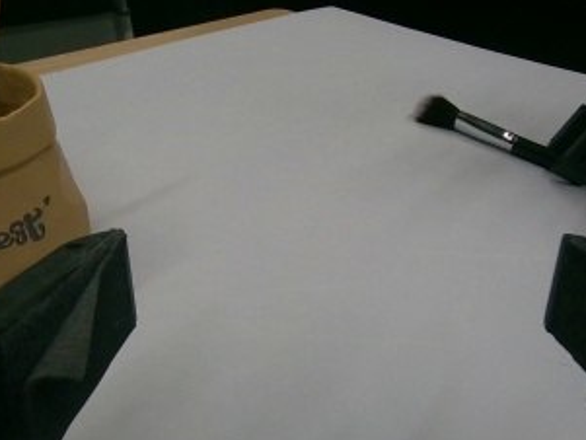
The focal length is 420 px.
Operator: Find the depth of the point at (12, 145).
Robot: 155 mm
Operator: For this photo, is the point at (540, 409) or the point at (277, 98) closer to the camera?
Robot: the point at (540, 409)
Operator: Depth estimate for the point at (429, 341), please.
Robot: 177 mm
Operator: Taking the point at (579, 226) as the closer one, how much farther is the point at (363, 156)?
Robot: 48 mm
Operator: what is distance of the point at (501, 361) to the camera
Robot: 171 mm
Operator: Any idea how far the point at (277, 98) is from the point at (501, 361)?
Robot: 266 mm
